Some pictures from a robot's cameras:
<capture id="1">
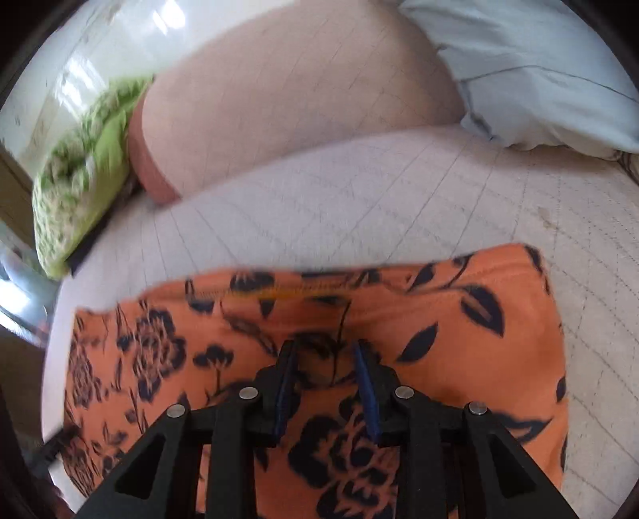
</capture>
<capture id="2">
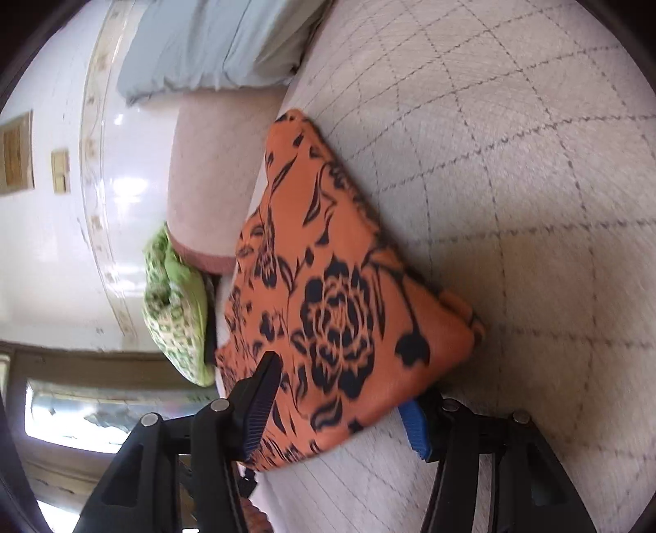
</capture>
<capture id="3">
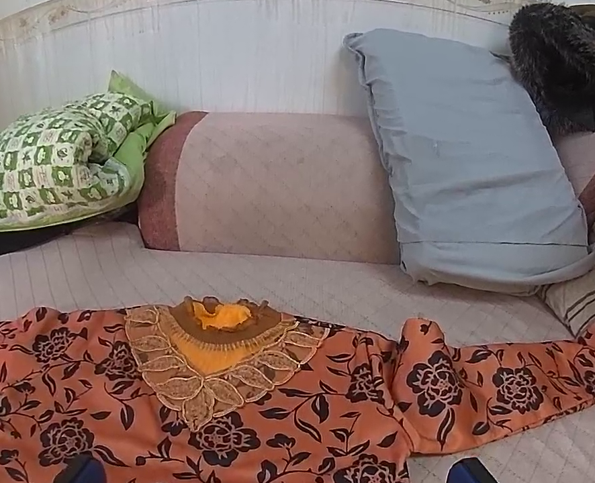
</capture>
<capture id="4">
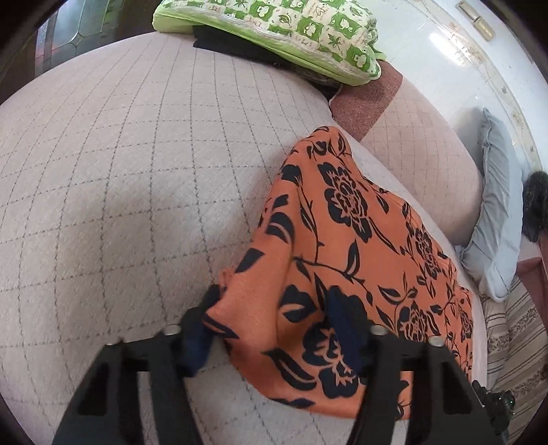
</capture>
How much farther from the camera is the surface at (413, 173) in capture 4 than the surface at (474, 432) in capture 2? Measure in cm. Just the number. 37.1
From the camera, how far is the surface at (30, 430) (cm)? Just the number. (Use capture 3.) 35.9
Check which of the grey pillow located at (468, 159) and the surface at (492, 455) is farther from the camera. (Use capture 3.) grey pillow located at (468, 159)
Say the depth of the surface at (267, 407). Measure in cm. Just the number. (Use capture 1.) 7.2
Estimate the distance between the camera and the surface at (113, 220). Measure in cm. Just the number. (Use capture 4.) 11.1
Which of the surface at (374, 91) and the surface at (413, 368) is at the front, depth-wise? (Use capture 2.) surface at (413, 368)
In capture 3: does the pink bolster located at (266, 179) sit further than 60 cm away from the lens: Yes
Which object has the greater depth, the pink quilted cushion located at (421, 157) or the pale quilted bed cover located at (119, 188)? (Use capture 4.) pink quilted cushion
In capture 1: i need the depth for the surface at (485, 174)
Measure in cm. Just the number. 15.2
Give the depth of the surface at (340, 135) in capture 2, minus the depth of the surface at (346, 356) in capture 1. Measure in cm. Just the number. 5.6
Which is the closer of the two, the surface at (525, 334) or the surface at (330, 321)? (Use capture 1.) surface at (525, 334)
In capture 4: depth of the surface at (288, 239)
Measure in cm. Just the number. 11.7
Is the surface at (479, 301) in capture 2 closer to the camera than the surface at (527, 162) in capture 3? Yes
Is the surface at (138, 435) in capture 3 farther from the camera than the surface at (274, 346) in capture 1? Yes
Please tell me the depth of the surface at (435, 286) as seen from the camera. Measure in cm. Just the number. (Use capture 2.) 10.1
